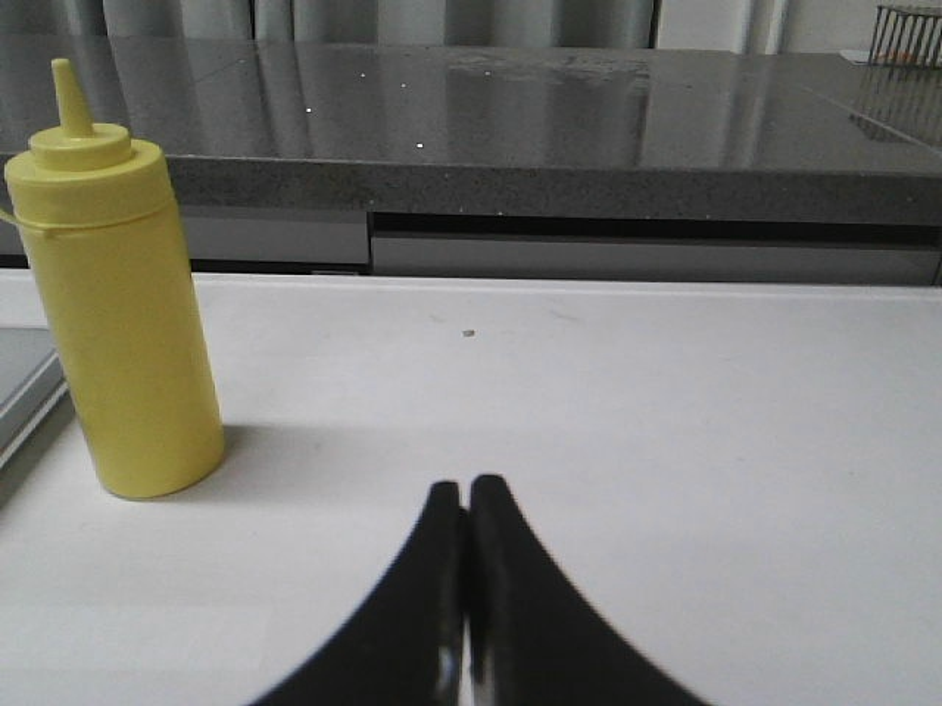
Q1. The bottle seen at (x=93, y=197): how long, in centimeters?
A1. roughly 19.8 cm

